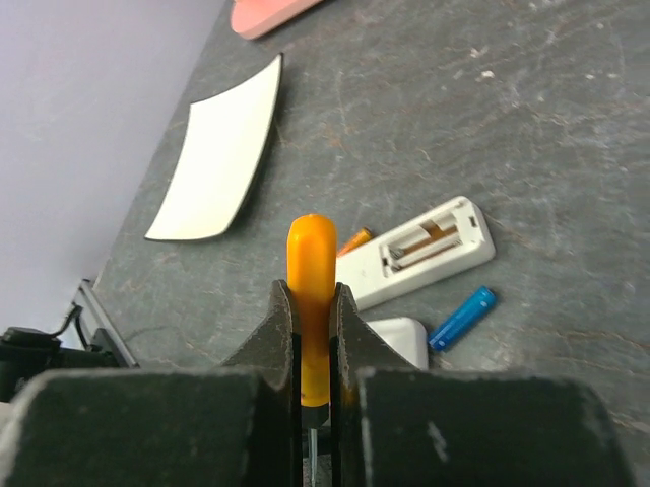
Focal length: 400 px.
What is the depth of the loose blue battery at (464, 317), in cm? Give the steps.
Real size ≈ 4.5 cm
Opposite edges: (431, 348), (493, 292)
Size in the image = √((493 − 431)² + (348 − 292)²) = 84 px
Distance = focal length × real size ÷ size in the image = 400 × 4.5 ÷ 84 = 21.4 cm
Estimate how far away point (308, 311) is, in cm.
12.6
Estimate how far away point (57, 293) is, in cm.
71.7
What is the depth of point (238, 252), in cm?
40.1
